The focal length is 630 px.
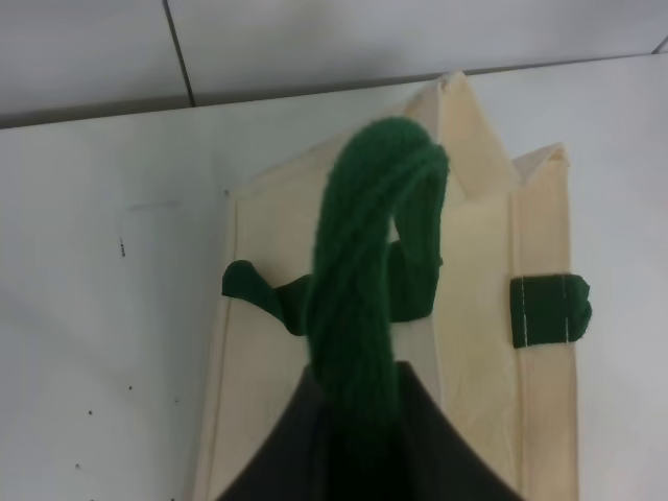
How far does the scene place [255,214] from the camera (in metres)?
0.499

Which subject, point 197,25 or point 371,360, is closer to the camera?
point 371,360

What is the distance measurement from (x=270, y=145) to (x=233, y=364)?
0.180m

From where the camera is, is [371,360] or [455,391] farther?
[455,391]

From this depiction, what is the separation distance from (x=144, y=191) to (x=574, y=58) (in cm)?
39.2

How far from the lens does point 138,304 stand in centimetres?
47.9

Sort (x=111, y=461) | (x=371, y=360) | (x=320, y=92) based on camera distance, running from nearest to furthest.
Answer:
(x=371, y=360) → (x=111, y=461) → (x=320, y=92)

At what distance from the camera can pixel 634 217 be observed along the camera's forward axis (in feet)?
1.731

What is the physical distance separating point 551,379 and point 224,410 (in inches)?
9.46

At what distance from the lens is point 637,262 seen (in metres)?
0.518

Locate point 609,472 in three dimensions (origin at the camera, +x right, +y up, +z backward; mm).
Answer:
(199, -161, -473)

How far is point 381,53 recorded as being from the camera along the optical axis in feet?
1.753

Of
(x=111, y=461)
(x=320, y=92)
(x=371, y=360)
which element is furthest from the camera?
(x=320, y=92)

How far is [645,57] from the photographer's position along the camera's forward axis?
56.9 centimetres

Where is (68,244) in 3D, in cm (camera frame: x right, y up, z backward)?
(-20.7, 0.7, -48.6)

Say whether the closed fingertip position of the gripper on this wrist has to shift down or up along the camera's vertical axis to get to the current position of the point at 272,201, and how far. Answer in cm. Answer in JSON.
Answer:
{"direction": "up", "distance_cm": 7.1}

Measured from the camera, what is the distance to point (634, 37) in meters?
0.554

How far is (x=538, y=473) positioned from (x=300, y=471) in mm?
416

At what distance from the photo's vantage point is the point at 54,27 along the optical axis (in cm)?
45.6

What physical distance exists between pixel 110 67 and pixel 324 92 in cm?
18.2

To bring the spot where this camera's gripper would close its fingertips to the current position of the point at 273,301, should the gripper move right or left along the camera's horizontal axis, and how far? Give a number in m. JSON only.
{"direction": "left", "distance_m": 0.050}

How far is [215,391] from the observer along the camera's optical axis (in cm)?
46.0

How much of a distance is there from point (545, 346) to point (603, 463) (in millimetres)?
97

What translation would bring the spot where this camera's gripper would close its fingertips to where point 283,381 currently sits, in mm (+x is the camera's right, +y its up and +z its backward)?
(-44, -61, -331)

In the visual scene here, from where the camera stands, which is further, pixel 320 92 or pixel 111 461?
pixel 320 92

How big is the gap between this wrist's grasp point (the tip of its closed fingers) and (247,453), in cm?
34.6

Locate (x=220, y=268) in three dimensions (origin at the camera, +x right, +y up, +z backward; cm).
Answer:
(-9.2, -1.1, -49.0)
